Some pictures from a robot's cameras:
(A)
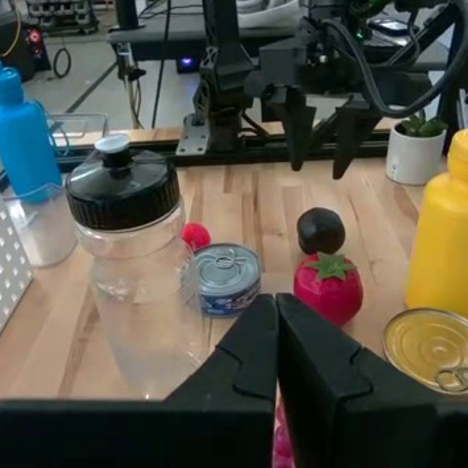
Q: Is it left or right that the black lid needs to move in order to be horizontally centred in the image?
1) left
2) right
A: 2) right
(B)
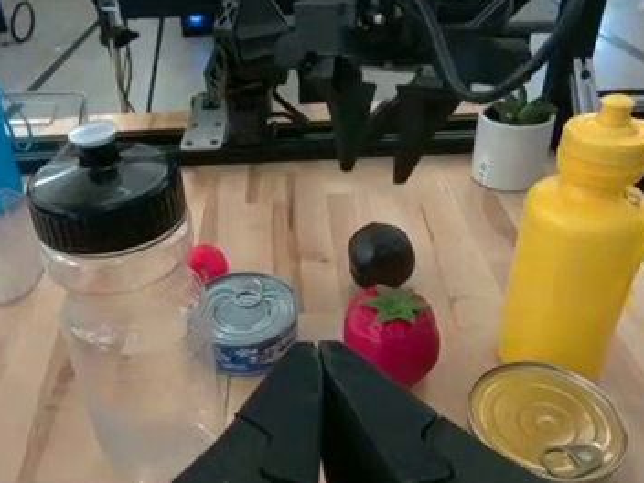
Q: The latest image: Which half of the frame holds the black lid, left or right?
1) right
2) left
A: 2) left
